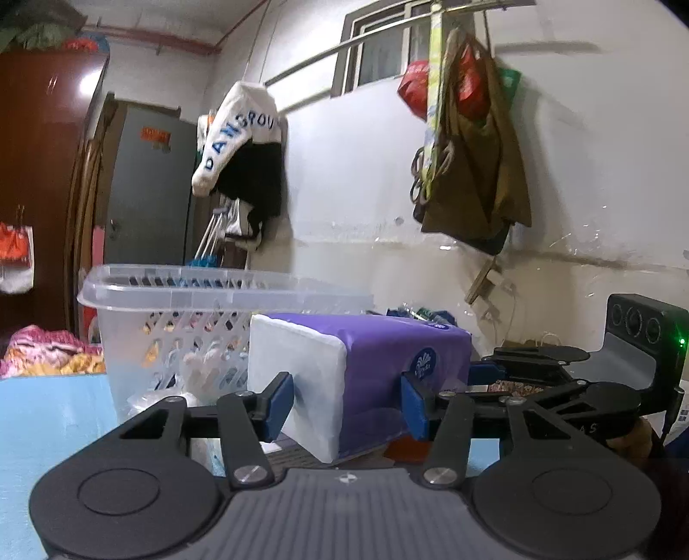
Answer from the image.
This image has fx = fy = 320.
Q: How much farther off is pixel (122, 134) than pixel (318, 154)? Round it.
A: Roughly 0.5 meters
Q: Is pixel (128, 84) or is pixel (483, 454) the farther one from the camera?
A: Pixel (128, 84)
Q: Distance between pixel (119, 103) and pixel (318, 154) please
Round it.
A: Roughly 2.2 meters
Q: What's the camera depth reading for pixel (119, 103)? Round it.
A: Roughly 1.8 meters
